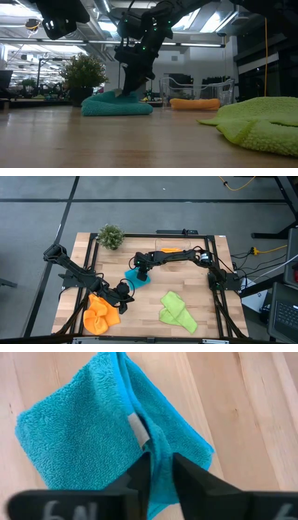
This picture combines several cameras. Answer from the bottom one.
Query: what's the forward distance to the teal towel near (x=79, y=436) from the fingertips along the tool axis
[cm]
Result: Along the tool axis, the teal towel near (x=79, y=436) sits beyond the tool tip by 2.5 centimetres.
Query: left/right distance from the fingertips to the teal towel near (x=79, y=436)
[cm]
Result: Measured sideways from the fingers, the position of the teal towel near (x=79, y=436) is 6.9 centimetres to the left.
